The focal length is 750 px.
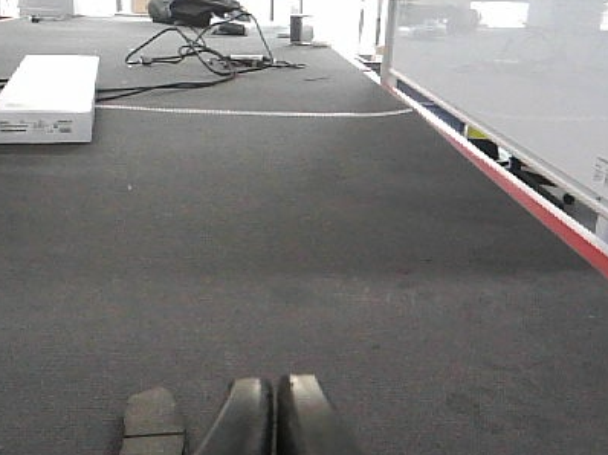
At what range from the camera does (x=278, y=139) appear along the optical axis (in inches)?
45.53

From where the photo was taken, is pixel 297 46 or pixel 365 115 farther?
pixel 297 46

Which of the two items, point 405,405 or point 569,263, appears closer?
point 405,405

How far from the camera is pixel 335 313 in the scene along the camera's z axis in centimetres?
59.3

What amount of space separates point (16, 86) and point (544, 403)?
1.007 metres

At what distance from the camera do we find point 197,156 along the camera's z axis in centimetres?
103.5

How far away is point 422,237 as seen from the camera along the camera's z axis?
30.28 inches

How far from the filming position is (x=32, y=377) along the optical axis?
0.478m

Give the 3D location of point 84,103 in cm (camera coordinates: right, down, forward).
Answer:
(-32.5, -18.4, 110.8)

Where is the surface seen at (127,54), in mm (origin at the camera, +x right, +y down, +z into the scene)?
(-477, -468, 2029)

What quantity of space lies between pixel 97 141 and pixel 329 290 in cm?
58.9

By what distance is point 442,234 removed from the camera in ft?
2.564

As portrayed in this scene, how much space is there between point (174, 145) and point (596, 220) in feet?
1.906

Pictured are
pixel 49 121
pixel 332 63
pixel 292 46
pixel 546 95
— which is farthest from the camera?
pixel 292 46

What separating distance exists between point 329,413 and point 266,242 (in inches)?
25.16

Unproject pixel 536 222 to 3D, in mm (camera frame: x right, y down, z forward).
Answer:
(251, -5, 831)

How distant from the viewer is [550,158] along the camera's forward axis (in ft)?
3.063

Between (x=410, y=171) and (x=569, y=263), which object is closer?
(x=569, y=263)

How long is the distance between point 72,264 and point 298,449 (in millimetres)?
596

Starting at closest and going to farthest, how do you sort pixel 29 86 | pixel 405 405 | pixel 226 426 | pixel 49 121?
pixel 226 426
pixel 405 405
pixel 49 121
pixel 29 86

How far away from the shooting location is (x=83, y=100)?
1130mm

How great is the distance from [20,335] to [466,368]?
12.40 inches

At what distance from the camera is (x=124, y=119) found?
124.7 cm
